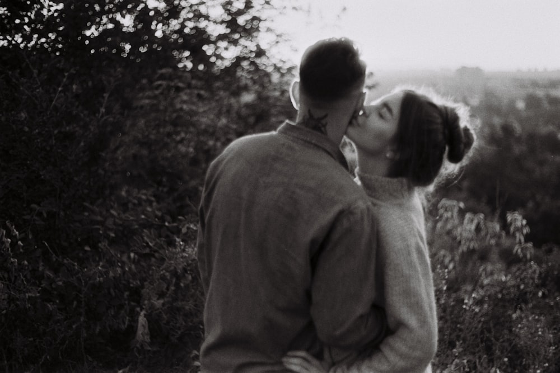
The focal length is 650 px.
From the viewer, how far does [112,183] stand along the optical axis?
486cm

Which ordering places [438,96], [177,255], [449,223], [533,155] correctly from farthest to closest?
[533,155] → [449,223] → [177,255] → [438,96]

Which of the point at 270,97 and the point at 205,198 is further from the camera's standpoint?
the point at 270,97

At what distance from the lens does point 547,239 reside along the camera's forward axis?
61.8 feet

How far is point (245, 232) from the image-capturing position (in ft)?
5.66

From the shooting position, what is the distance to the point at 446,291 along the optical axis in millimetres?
4805

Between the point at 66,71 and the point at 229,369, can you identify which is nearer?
the point at 229,369

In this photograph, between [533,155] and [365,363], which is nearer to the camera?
[365,363]

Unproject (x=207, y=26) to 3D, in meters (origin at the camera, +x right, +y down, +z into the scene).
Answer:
(-0.65, -1.45, 5.89)

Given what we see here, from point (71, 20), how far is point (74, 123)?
0.98m

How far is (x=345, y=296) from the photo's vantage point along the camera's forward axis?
64.9 inches

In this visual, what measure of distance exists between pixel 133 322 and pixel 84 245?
657mm

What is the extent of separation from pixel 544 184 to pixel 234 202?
2192cm

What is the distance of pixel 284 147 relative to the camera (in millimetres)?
1763

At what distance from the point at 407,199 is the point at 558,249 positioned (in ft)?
37.7

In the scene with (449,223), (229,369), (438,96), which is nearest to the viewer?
(229,369)

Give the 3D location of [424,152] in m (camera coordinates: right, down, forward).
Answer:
(0.44, -0.10, 2.00)

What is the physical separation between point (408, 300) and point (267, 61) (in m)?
4.62

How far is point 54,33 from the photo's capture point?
522 cm

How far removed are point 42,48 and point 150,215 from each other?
1.61 metres

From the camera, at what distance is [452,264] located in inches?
194

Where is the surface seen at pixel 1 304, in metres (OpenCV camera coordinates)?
(-1.77, 0.75, 4.17)

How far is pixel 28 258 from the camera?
4469 mm
